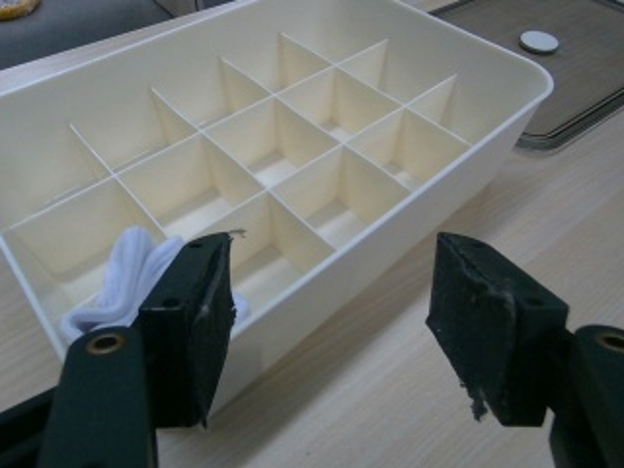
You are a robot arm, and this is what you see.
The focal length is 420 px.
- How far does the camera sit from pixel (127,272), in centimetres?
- 18.4 cm
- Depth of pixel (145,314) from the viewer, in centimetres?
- 7.1 cm
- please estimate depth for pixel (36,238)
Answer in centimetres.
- 22.7 cm
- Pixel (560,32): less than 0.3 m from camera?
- no
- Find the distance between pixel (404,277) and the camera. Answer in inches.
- 10.0 in
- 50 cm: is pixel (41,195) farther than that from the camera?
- no
